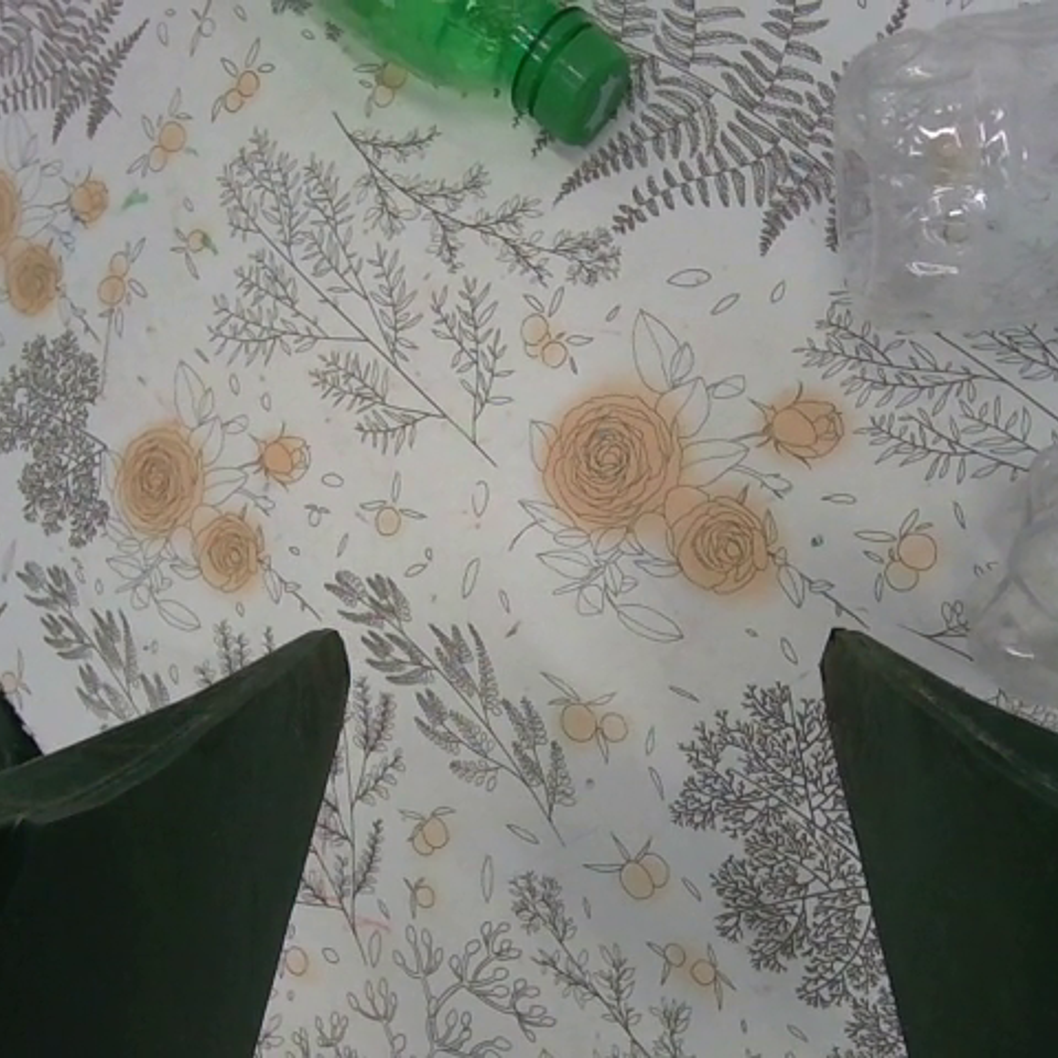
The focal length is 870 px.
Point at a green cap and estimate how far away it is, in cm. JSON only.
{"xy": [574, 78], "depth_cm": 23.5}
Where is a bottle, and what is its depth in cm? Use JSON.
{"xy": [538, 54], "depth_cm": 23.5}
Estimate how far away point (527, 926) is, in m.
0.258
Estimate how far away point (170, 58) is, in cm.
31.9
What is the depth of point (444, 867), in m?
0.267
